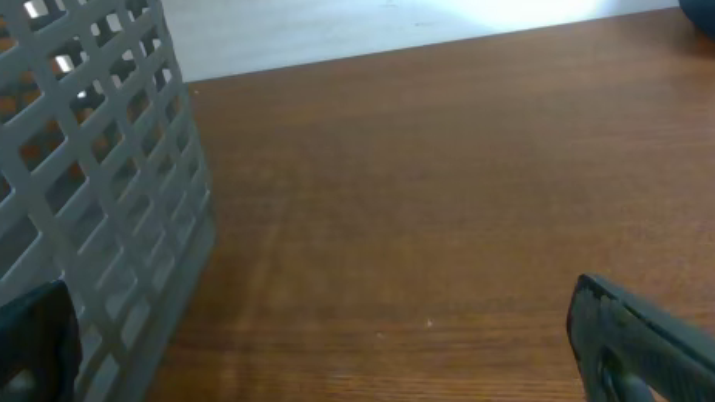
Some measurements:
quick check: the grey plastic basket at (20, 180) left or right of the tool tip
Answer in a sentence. Compared with the jaws, the grey plastic basket at (20, 180) is off to the left.
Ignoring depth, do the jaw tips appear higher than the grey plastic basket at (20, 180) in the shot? No.
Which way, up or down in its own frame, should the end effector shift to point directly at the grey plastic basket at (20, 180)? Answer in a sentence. In gripper coordinates, pointing straight at the grey plastic basket at (20, 180) requires the gripper to move down.
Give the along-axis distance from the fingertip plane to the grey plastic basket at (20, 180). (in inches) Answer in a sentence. The approach depth from the fingertips to the grey plastic basket at (20, 180) is about 3.9 in.
